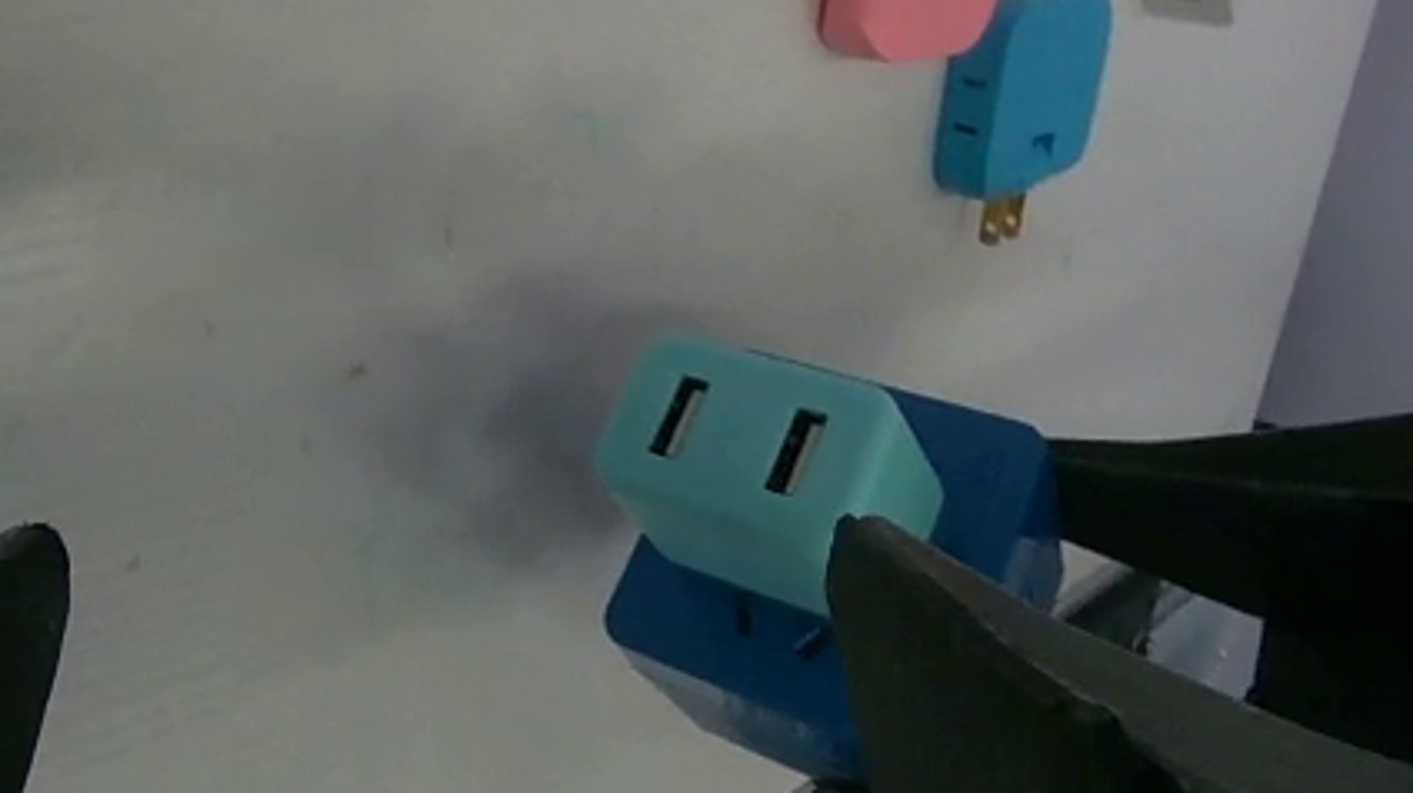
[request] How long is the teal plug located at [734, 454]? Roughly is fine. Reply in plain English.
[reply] At its longest, the teal plug located at [734, 454] measures roughly 47 mm.
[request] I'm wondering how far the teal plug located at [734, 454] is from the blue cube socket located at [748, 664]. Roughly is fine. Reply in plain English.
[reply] Between the blue cube socket located at [748, 664] and the teal plug located at [734, 454], the distance is 50 mm.
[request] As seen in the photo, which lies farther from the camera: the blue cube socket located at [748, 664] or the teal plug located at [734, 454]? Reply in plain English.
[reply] Out of the blue cube socket located at [748, 664] and the teal plug located at [734, 454], the one further from the camera is the blue cube socket.
